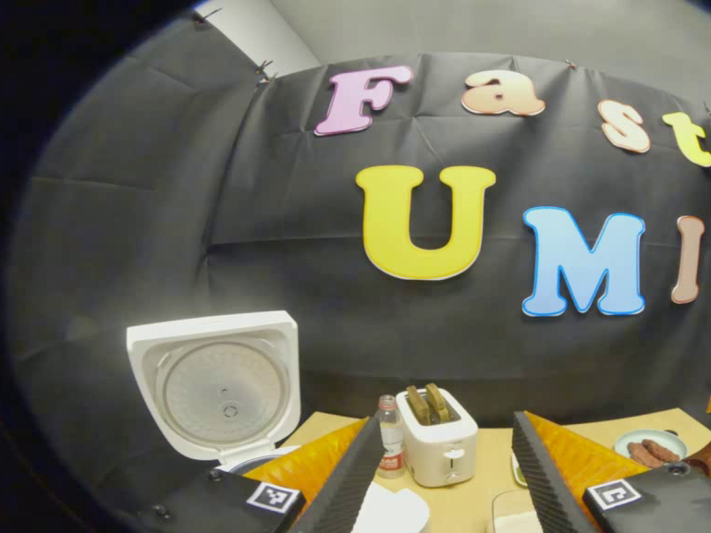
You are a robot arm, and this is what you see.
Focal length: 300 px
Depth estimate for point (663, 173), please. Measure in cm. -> 49.3 centimeters.
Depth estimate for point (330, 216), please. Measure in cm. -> 80.4 centimeters.
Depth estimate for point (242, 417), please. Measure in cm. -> 38.4 centimeters.
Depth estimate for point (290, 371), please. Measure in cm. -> 43.6 centimeters.
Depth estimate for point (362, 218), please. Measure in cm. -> 77.6 centimeters.
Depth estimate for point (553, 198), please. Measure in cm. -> 62.7 centimeters.
